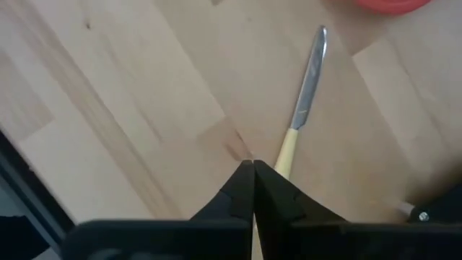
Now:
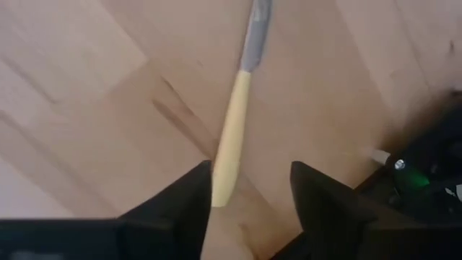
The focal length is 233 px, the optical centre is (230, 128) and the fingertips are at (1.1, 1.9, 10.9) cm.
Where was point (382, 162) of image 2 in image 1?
[407, 212]
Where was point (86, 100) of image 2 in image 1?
[182, 141]
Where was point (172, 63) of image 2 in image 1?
[242, 120]
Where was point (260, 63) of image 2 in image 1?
[305, 123]
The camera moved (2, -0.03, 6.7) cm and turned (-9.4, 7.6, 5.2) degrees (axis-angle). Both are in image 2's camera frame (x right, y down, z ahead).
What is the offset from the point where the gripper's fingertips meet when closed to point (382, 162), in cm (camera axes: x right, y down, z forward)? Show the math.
Same point in image 1: (407, 212)
Lens distortion: small
Corrected for the turn = (407, 212) rotated by (9.4, -7.6, -5.2) degrees = (362, 153)
Disparity in x = 362 - 382 = -20 px
Pixels from centre = 362 - 230 = 132 px
Depth = (focal length * move right - pixels from centre * move ahead) / disparity = (233 * 2 - 132 * 6.7) / (-20) = (466 - 884.4) / (-20) = -418.4 / (-20) = 20.9 cm
Right of the camera ~ 13.8 cm
Down from the camera ~ 3.1 cm
From the fingertips = (right, down, depth) - fingertips = (13.8, 3.1, 20.9) - (1.1, 1.9, 10.9) = (12.7, 1.2, 10.0) cm
Would the fingertips close on that exact spot? no
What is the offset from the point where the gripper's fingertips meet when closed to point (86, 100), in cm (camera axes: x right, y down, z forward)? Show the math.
Same point in image 1: (182, 141)
Lens distortion: small
Corrected for the turn = (182, 141) rotated by (9.4, -7.6, -5.2) degrees = (148, 108)
Disparity in x = 148 - 86 = 62 px
Pixels from centre = 148 - 230 = -82 px
Depth = (focal length * move right - pixels from centre * move ahead) / disparity = (233 * 2 - (-82) * 6.7) / 62 = (466 - (-549.4)) / 62 = 1015.4 / 62 = 16.4 cm
Right of the camera = (x - centre x) * depth / focal length = (86 - 230) * 16.4 / 233 = -10.1 cm
Down from the camera = (y - centre y) * depth / focal length = (100 - 128) * 16.4 / 233 = -2.0 cm
From the fingertips = (right, down, depth) - fingertips = (-10.1, -2.0, 16.4) - (1.1, 1.9, 10.9) = (-11.2, -3.9, 5.5) cm
Would the fingertips close on that exact spot? no
